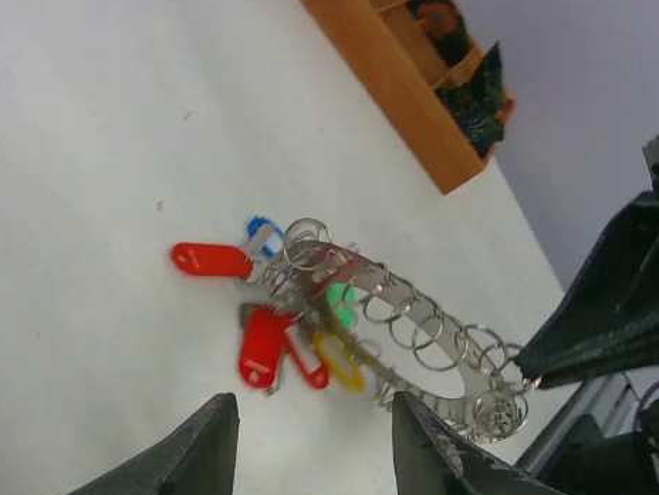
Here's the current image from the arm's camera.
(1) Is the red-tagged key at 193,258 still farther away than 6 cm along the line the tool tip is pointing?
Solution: Yep
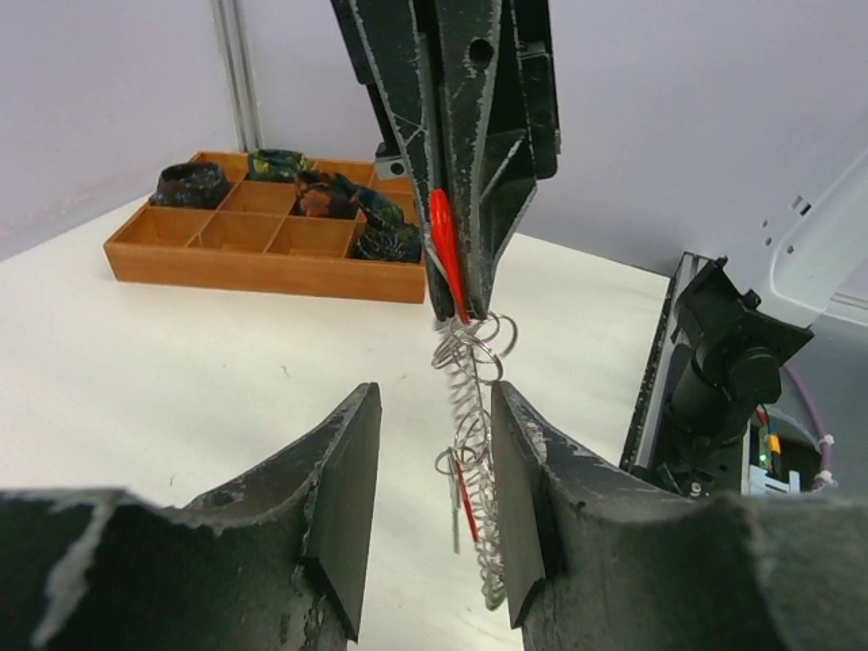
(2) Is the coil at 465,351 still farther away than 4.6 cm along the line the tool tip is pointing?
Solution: Nope
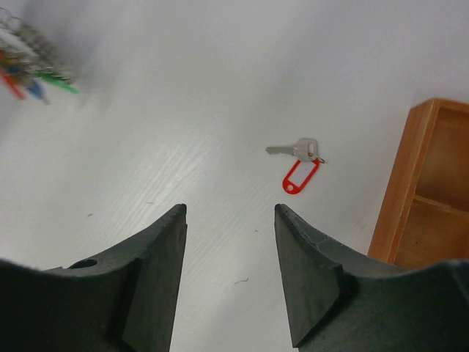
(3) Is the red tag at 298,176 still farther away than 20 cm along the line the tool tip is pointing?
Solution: Nope
